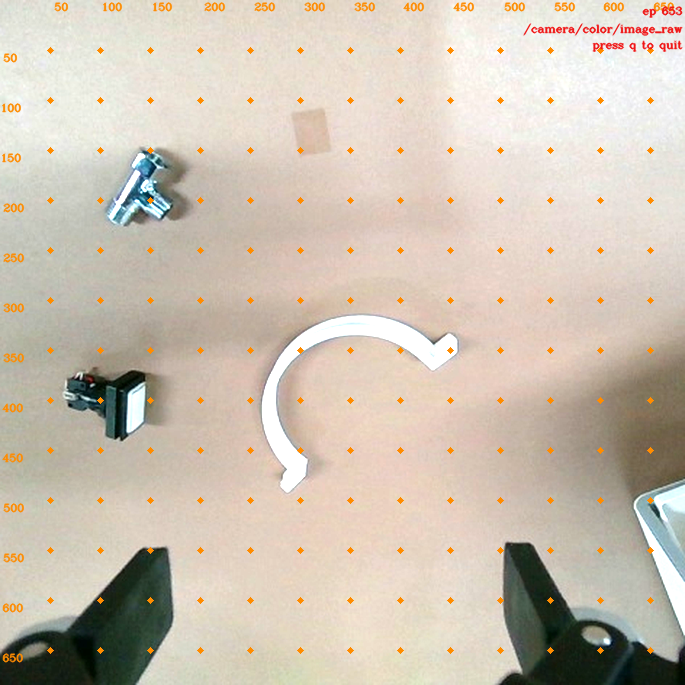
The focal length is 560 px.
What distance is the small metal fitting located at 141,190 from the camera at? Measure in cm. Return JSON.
{"result_cm": 40.7}

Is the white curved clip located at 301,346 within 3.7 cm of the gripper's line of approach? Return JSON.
{"result": false}

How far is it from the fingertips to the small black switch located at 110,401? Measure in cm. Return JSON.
{"result_cm": 35.1}

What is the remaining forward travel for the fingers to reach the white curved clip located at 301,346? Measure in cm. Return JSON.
{"result_cm": 29.0}

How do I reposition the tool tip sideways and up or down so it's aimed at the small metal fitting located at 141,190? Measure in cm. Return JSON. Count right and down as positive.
{"right_cm": -16.1, "down_cm": -15.1}

